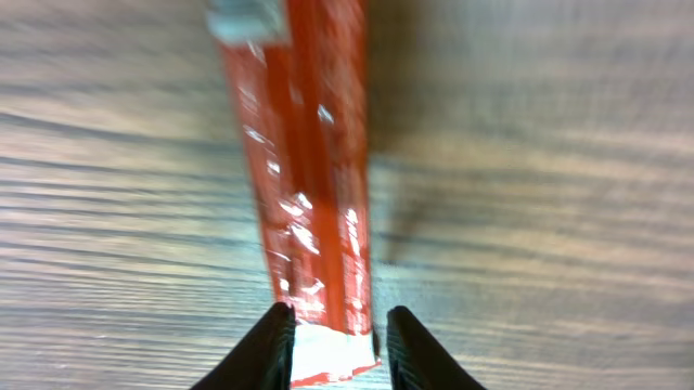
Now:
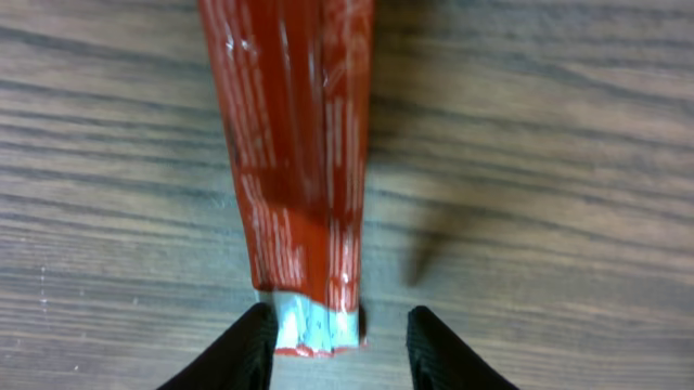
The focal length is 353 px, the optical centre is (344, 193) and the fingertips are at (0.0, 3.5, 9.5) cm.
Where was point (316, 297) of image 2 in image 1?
[335, 326]
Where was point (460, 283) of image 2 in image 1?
[456, 307]
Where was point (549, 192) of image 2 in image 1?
[524, 226]
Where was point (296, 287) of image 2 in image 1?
[317, 319]
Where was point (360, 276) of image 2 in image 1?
[371, 304]
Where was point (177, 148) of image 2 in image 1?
[212, 208]
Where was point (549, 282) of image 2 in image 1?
[536, 303]
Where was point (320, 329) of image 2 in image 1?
[338, 354]
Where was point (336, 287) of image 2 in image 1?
[352, 314]
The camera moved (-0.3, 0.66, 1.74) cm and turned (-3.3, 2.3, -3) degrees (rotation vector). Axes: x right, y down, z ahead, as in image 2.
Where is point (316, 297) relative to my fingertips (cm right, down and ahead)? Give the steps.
In image 1: (335, 326)
Lens distortion: small
Without the rotation = (335, 326) rotated by (3.3, -2.3, 3) degrees = (315, 303)
Disparity in y = 303 - 297 = 6 px, too small to triangulate
Estimated depth ≈ 9.2 cm
Right of the camera = (x - centre x) × depth / focal length = (316 - 344) × 9.2 / 353 = -0.7 cm
Down from the camera = (y - centre y) × depth / focal length = (297 - 193) × 9.2 / 353 = 2.7 cm
From the fingertips = (right, down, depth) - fingertips = (-0.7, 2.7, 9.2) - (0.0, 3.5, 9.5) = (-0.7, -0.8, -0.3) cm
Between the fingers? yes
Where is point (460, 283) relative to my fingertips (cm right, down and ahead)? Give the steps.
In image 1: (456, 307)
Lens distortion: small
Without the rotation = (456, 307) rotated by (3.3, -2.3, 3) degrees = (433, 289)
Disparity in x = 433 - 460 = -27 px
Pixels from centre = 433 - 344 = 89 px
Depth = (focal length × move right - pixels from centre × move ahead) / disparity = (353 × (-0.3) - 89 × 1.74) / (-27) = (-105.9 - 154.86) / (-27) = -260.76 / (-27) = 9.7 cm
Right of the camera = (x - centre x) × depth / focal length = (460 - 344) × 9.7 / 353 = 3.2 cm
Down from the camera = (y - centre y) × depth / focal length = (283 - 193) × 9.7 / 353 = 2.5 cm
From the fingertips = (right, down, depth) - fingertips = (3.2, 2.5, 9.7) - (0.0, 3.5, 9.5) = (3.2, -1.0, 0.2) cm
Between the fingers? maybe
